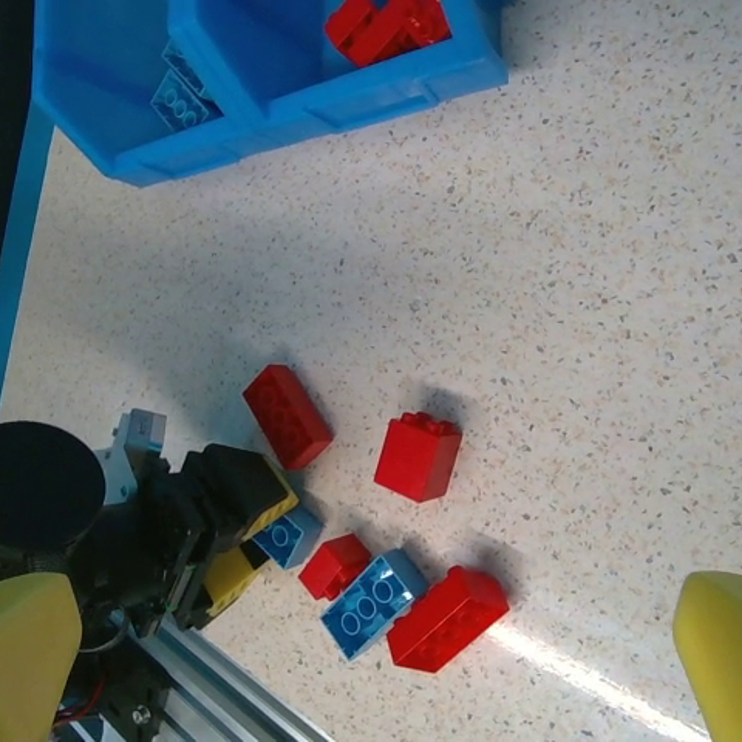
What does the blue brick at x=388, y=586 measure across, in centimetres?

3.2

What would the red lego at x=461, y=606 measure tip to tip, in centimetres?

6.9

Would you mind estimating how wide the taller red block at x=419, y=452 is, in centimetres?

4.0

What's the spatial distance between the red lego at x=461, y=606 and the taller red block at x=419, y=452, in centimetres?

8.2

